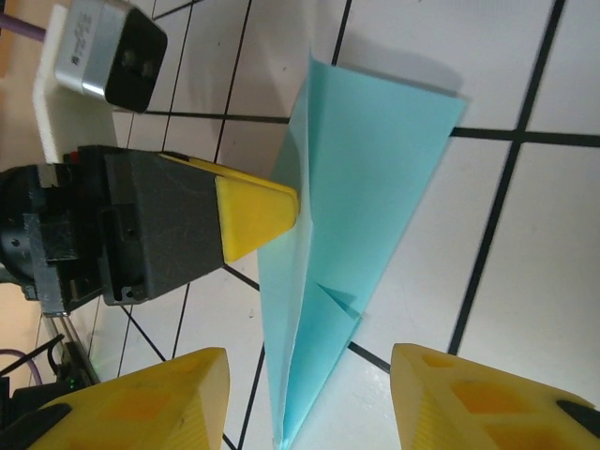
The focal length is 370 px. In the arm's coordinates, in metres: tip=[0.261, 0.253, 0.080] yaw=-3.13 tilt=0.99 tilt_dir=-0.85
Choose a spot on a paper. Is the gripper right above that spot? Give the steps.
Paper: at (367, 136)
Going straight down, the gripper lands at: (438, 345)
Gap right in the image: about -0.022 m
Gap up in the image: about 0.093 m
Image right, in the arm's axes = (cos(yaw), sin(yaw)) = (cos(-3.13), sin(-3.13)) = (-1.000, -0.012)
Image up, in the arm's axes = (-sin(yaw), cos(yaw)) = (0.012, -1.000)
Move = gap right * image right + gap up * image up = -0.022 * (-1.000, -0.012) + 0.093 * (0.012, -1.000) = (0.023, -0.093) m
New position = tip + move = (0.261, 0.253) + (0.023, -0.093) = (0.284, 0.160) m
Length of the move = sqrt(0.023^2 + (-0.093)^2) = 0.096 m
Lined up (within 0.02 m)? 0.096 >= 0.02, so no
